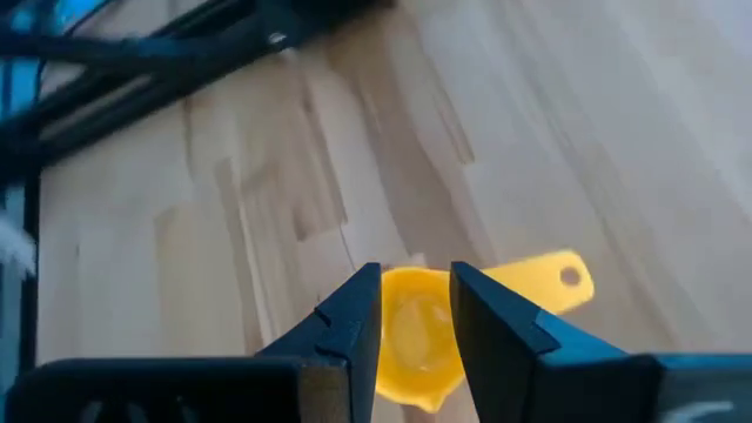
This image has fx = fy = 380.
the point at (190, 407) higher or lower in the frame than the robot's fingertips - Lower
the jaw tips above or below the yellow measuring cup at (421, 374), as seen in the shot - Above
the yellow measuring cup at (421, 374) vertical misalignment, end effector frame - Down: 11.1 centimeters
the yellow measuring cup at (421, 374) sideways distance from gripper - Right: 1.1 centimeters
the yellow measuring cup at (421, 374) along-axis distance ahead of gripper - 7.9 centimeters
